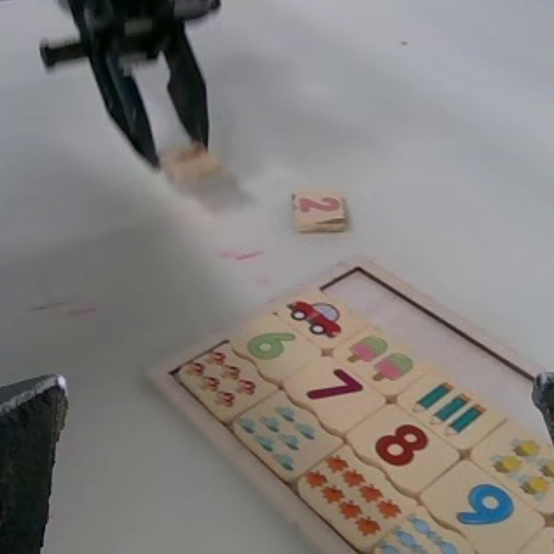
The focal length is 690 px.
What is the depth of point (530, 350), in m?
0.291
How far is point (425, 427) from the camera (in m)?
0.260
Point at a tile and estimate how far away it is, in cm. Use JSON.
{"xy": [463, 498], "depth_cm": 23.7}
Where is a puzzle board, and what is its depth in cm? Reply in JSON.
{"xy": [378, 418], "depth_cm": 26.4}
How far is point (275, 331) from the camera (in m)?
0.303
